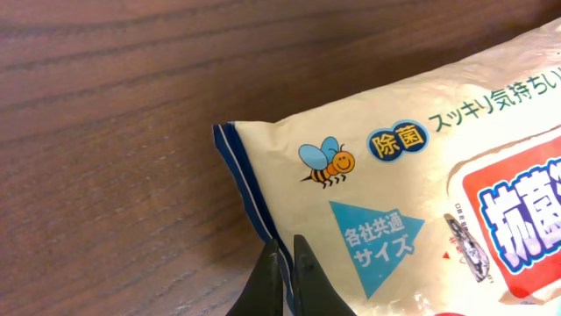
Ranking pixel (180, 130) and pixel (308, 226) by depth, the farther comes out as pixel (180, 130).
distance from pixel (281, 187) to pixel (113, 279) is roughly 0.091 metres
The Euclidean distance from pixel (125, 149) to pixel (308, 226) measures 0.093 metres.
